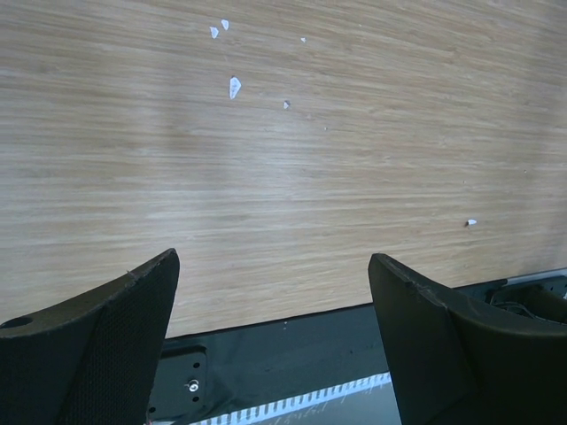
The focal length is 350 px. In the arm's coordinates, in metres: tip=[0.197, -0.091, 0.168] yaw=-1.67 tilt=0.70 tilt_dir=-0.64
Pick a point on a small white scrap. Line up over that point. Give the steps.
Small white scrap: at (235, 83)
Where the gripper would land: (201, 186)
Offset right in the image ≈ 0.031 m
Offset up in the image ≈ 0.081 m
Image right, in the arm's axes = (cos(yaw), sin(yaw)) = (cos(-1.67), sin(-1.67)) = (-0.099, -0.995)
Image up, in the arm's axes = (-sin(yaw), cos(yaw)) = (0.995, -0.099)
Move = offset right * image right + offset up * image up = 0.031 * (-0.099, -0.995) + 0.081 * (0.995, -0.099) = (0.078, -0.039) m
New position = tip + move = (0.197, -0.091) + (0.078, -0.039) = (0.275, -0.130) m
Length of the move = sqrt(0.078^2 + (-0.039)^2) = 0.087 m
Lined up already (within 0.02 m)? 0.087 >= 0.02, so no
